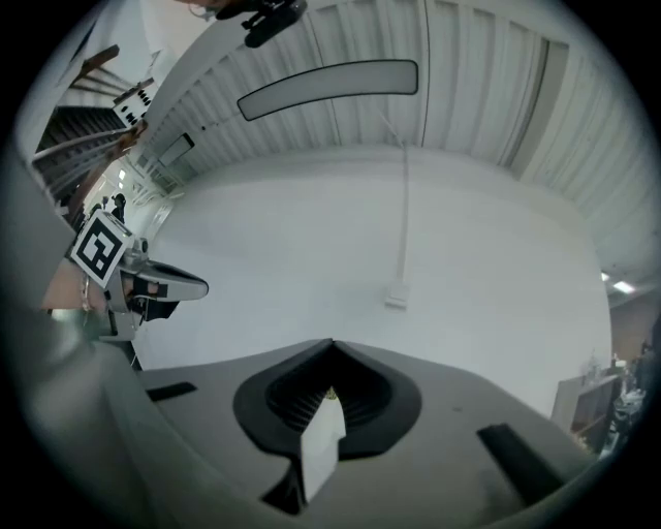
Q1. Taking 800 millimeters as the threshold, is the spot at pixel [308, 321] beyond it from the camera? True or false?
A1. False.

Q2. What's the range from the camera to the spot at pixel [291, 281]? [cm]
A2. It's about 73.6 centimeters away.

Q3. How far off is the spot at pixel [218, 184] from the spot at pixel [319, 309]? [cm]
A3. Around 197.5 centimeters, point to point.

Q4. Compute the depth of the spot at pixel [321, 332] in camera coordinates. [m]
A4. 0.605 meters from the camera.

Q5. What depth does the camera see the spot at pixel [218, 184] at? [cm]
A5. Estimated at 154.3 centimeters.

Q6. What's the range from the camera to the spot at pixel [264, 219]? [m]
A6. 0.991 meters or so.

